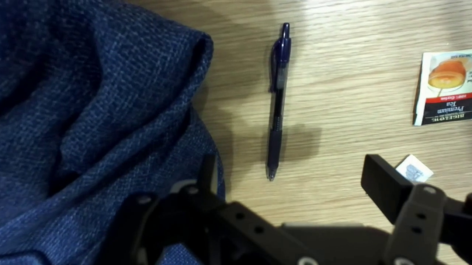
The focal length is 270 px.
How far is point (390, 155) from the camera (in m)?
0.260
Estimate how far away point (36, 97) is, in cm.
14.3
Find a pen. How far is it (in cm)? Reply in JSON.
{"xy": [282, 45], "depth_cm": 20.9}
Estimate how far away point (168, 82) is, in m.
0.155
